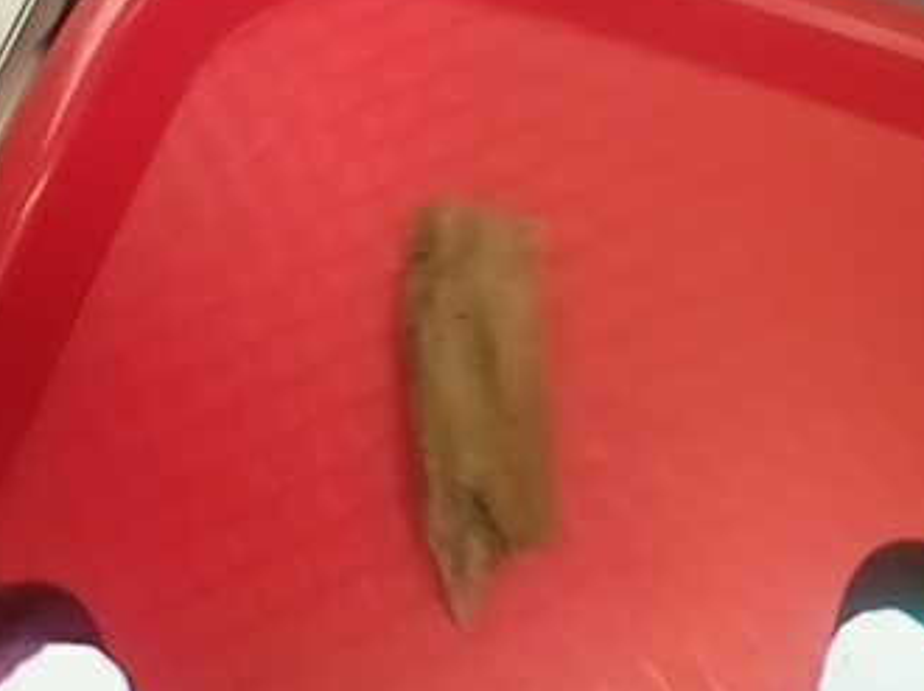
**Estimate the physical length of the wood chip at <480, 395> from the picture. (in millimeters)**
64 millimeters end to end.

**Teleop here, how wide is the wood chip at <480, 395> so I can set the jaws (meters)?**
0.023 meters wide.

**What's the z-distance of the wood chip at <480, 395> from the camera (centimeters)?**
Depth: 15.6 centimeters.

